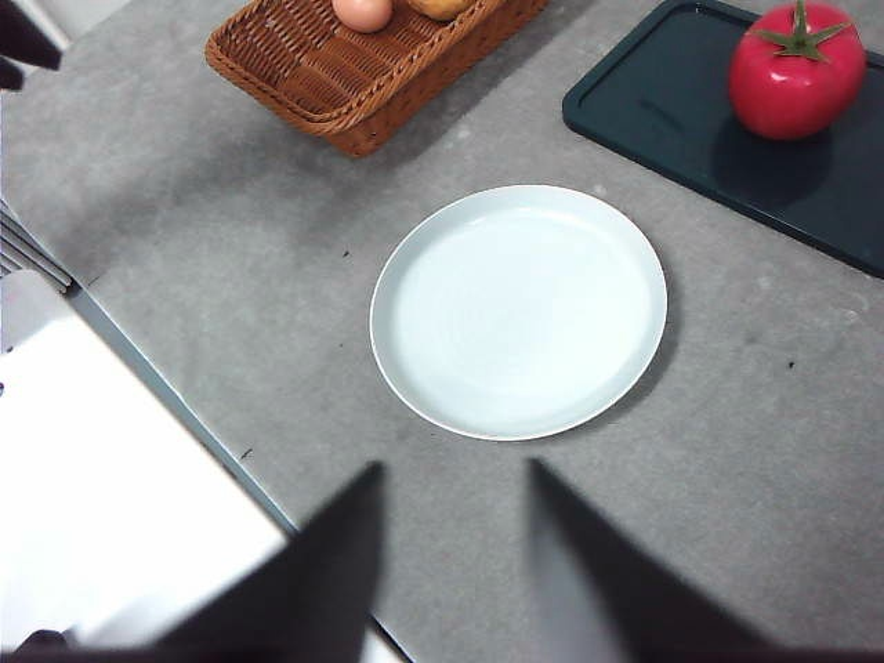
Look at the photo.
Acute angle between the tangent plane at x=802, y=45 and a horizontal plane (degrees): 12
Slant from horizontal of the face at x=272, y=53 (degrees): 71
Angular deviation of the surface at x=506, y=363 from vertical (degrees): 90
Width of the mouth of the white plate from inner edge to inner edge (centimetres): 17.4
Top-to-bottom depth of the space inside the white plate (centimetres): 1.2
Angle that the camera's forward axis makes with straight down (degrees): 32
